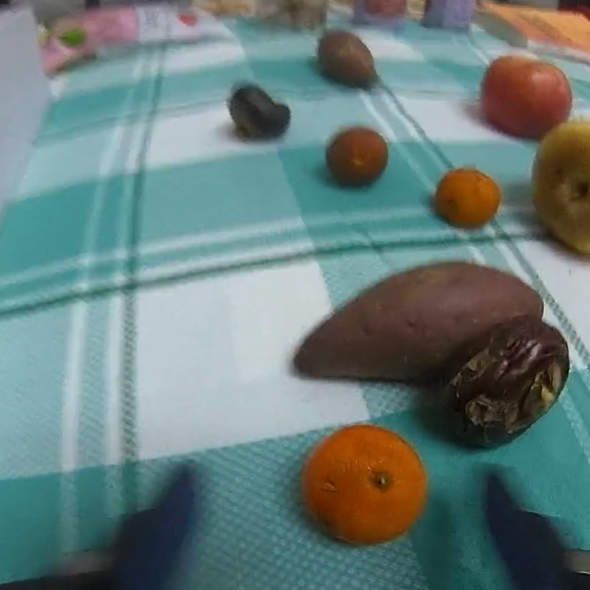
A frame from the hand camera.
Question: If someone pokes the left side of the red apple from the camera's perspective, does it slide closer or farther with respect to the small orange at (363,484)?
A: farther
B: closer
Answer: A

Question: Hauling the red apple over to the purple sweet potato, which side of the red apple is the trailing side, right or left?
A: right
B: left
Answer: A

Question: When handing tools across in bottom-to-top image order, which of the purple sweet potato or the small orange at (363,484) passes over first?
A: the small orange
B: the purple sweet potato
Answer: A

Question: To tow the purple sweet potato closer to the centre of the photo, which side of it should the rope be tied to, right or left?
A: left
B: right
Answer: A

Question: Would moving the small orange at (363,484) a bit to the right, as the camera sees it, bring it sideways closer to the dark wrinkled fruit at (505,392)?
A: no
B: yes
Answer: B

